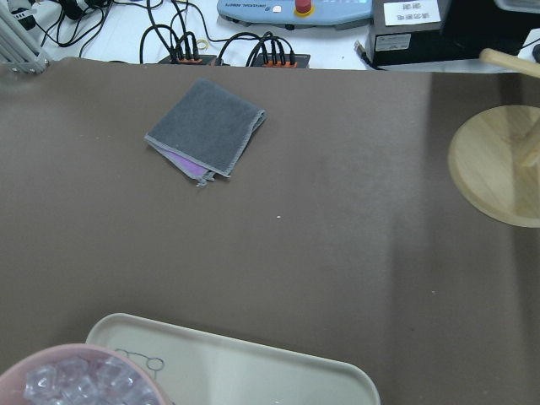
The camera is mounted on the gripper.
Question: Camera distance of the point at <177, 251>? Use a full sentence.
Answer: The range from the camera to the point at <177, 251> is 45.8 cm.

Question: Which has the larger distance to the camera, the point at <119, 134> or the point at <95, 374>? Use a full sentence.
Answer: Between the point at <95, 374> and the point at <119, 134>, the one that lies farther from the camera is the point at <119, 134>.

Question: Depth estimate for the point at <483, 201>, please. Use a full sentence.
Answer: Judging by eye, the point at <483, 201> is 41.7 cm from the camera.

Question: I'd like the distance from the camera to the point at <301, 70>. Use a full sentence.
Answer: From the viewpoint of this photo, the point at <301, 70> is 54.1 cm away.

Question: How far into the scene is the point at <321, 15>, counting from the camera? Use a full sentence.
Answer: The point at <321, 15> appears at a camera distance of 67.6 cm.

